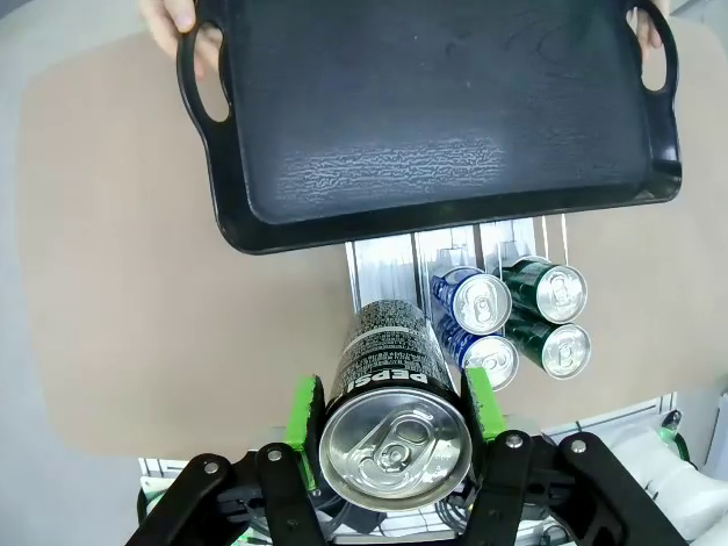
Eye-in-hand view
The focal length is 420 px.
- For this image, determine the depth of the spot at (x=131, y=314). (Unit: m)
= 0.488
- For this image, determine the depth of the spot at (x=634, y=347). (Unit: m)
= 0.499
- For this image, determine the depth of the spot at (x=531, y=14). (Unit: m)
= 0.290
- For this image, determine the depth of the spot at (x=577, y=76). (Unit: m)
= 0.297
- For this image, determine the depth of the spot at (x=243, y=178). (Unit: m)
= 0.306
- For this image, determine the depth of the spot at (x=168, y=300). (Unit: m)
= 0.486
